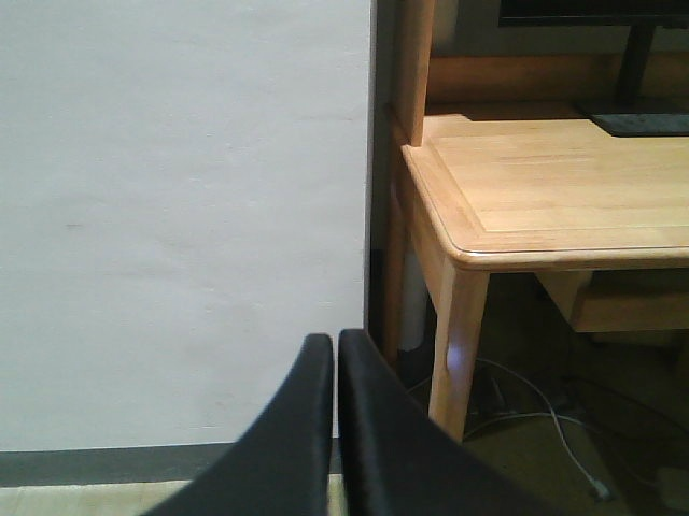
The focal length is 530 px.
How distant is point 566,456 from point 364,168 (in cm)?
71.9

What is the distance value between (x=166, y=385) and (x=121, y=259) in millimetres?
282

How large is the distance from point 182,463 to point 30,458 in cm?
30.0

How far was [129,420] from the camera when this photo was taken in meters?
1.05

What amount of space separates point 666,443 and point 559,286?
0.88 metres

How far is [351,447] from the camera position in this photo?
0.309ft

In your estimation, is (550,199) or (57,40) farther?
(57,40)

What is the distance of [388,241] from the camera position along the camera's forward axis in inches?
43.09

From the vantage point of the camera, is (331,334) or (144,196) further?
(331,334)

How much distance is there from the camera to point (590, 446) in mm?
1078

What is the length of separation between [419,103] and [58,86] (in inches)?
19.41

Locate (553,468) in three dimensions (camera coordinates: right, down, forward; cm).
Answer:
(42.2, 44.9, 104.0)

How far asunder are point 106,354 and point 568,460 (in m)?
0.90

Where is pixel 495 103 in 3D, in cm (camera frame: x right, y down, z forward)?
(29.2, -24.0, 97.6)

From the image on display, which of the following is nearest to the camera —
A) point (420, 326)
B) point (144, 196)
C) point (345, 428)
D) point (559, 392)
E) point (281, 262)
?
point (345, 428)

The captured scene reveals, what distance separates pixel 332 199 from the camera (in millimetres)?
828

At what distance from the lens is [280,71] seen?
2.384 ft

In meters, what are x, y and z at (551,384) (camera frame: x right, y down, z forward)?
(0.481, 0.331, 1.196)

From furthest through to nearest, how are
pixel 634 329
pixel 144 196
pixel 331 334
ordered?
pixel 331 334 → pixel 144 196 → pixel 634 329

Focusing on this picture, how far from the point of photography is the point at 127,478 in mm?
1121

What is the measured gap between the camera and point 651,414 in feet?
4.29

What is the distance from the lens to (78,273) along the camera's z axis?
87.1 cm

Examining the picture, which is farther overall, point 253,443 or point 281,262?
point 281,262
